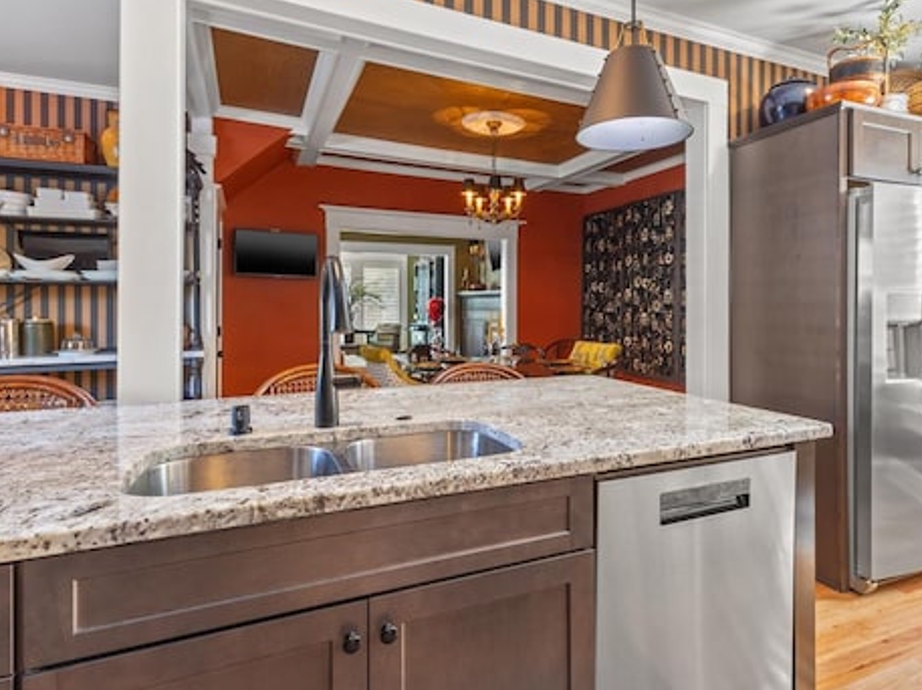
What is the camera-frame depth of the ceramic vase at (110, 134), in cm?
364.1
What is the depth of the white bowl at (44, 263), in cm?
380.9
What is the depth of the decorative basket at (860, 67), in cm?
286.6
